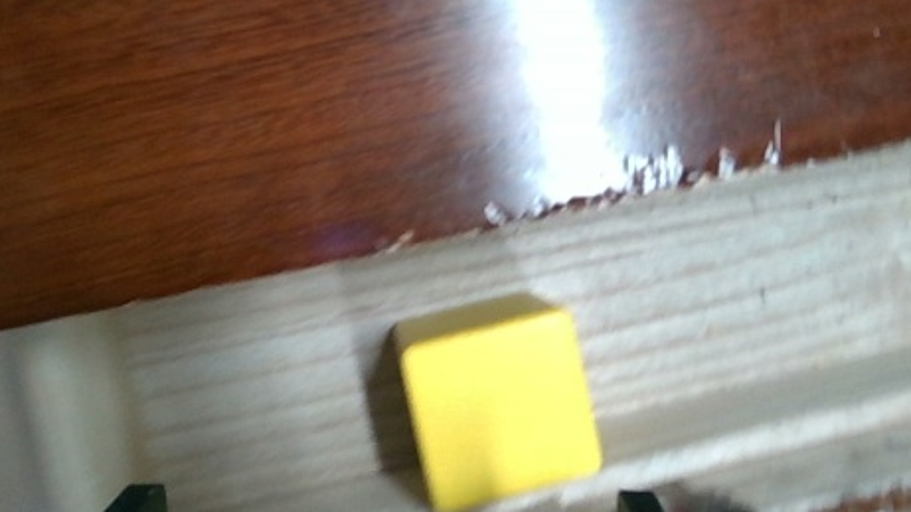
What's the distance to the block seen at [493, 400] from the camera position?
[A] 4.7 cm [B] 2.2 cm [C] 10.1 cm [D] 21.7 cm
D
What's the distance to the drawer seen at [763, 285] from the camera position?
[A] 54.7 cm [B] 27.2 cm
B
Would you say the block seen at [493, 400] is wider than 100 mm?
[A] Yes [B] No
B
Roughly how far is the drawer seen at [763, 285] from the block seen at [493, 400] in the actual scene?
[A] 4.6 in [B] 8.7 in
A
